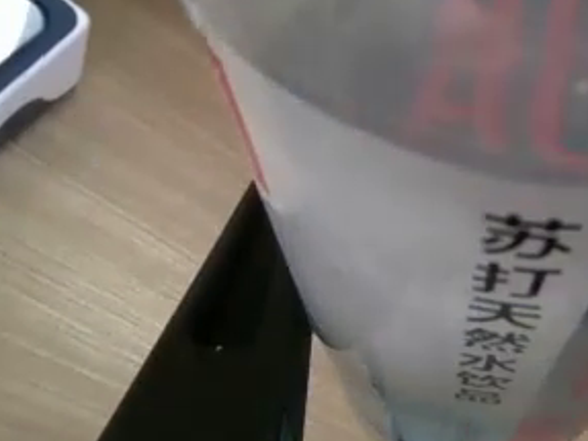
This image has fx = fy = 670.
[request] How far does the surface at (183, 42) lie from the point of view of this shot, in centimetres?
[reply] Around 45.9 cm.
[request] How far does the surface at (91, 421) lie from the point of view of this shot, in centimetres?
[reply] Around 36.9 cm.
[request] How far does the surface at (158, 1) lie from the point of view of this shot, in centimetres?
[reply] Around 46.1 cm.
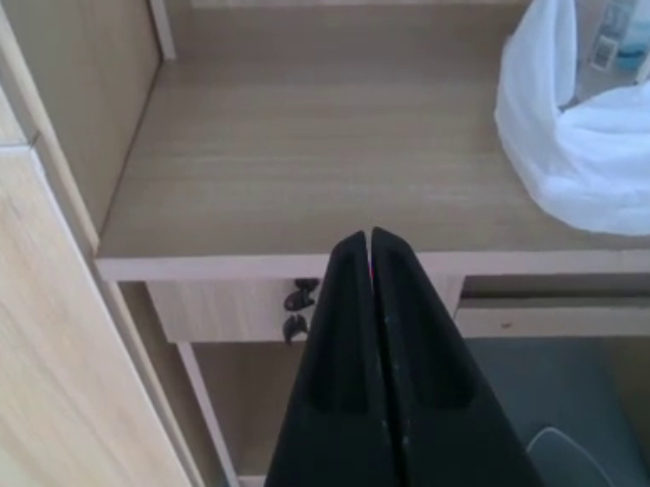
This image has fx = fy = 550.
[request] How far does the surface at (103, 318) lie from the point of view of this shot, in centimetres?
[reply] Around 46.5 cm.
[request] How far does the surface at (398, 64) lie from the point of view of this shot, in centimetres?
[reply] Around 62.4 cm.
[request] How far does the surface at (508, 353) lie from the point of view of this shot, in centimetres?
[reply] Around 110.9 cm.
